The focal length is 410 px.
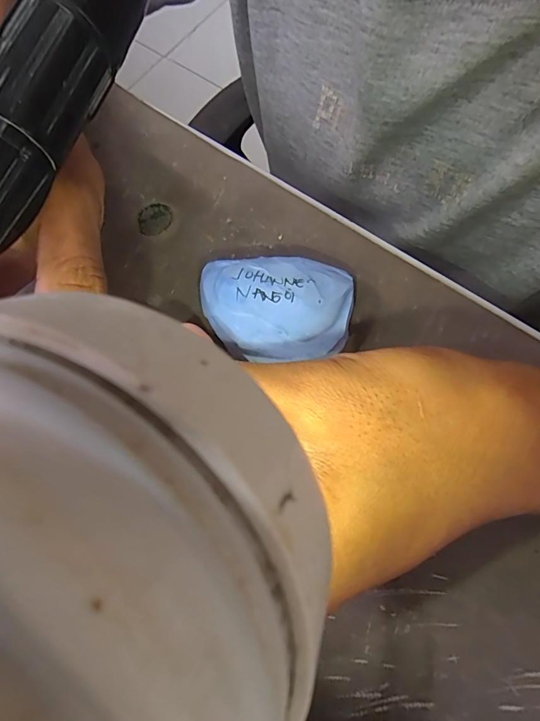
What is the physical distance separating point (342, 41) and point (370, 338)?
0.140 metres

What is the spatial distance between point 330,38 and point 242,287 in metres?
0.138

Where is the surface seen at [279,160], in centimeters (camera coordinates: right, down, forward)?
(0.7, -14.9, 30.2)

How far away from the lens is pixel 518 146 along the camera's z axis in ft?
0.543

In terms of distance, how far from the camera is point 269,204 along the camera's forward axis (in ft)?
0.672

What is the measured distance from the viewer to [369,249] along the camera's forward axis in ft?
0.640

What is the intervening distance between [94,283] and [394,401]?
0.093 meters

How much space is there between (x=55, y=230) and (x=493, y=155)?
0.578ft

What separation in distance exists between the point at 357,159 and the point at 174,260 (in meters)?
0.111

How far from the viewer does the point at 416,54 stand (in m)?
0.160

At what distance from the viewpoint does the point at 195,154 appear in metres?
0.215

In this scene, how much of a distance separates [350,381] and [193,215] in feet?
0.466

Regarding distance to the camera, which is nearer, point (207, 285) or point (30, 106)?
point (30, 106)

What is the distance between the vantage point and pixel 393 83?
17.0 cm

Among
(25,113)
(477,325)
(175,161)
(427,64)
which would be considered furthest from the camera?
(175,161)

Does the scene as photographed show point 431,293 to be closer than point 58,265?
No

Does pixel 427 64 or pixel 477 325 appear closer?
pixel 427 64

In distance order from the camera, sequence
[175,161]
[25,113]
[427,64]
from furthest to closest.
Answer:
[175,161] → [427,64] → [25,113]

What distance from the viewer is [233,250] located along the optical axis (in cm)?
19.8

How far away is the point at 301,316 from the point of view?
15.3 cm

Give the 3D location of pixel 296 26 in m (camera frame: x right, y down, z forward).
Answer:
(0.013, -0.169, 0.206)

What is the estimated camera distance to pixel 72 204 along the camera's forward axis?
12.8 cm

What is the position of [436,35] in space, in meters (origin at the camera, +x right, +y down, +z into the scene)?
(0.063, -0.123, 0.153)
